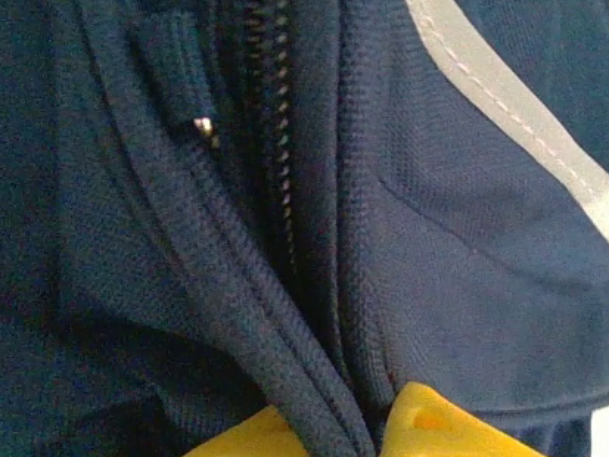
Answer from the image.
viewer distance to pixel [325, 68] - 67 millimetres
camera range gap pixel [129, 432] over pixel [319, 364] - 24 millimetres
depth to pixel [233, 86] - 70 millimetres
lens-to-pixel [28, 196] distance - 87 millimetres
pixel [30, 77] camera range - 83 millimetres
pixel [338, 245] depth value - 75 millimetres
